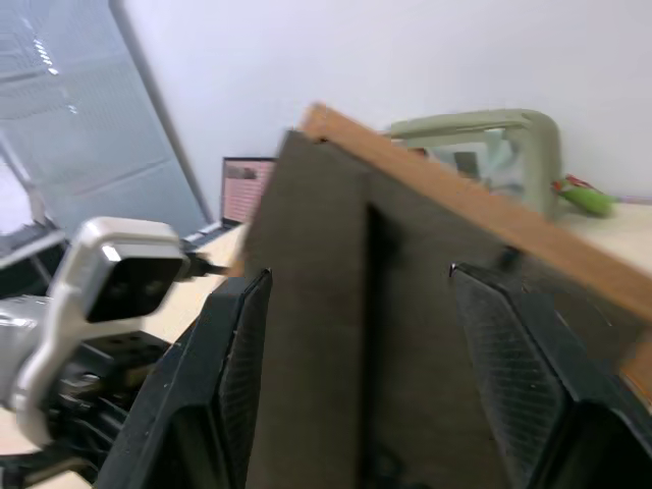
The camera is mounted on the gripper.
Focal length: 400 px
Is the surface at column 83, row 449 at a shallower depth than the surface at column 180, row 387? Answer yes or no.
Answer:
no
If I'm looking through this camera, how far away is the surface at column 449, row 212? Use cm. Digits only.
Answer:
13.3
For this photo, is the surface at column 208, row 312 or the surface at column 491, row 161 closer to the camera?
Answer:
surface at column 208, row 312
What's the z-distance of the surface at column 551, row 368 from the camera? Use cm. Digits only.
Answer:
6.1
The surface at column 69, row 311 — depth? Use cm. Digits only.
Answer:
18.2
